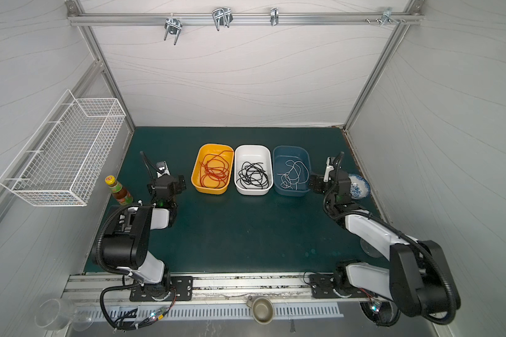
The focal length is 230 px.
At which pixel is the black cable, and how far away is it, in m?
(251, 174), 1.024 m
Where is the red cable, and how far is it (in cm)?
(215, 170), 105.6 cm
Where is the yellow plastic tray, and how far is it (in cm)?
(212, 168), 105.7 cm
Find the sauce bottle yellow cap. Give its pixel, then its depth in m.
(120, 194), 0.856 m
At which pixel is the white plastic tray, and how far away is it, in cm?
(253, 163), 106.7 cm
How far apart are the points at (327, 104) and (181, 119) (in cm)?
77.1
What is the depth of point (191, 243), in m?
0.852
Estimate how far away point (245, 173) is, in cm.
103.6
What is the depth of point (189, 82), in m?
1.066
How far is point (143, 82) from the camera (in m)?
1.055
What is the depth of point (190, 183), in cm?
94.4
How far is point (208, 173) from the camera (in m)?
1.035
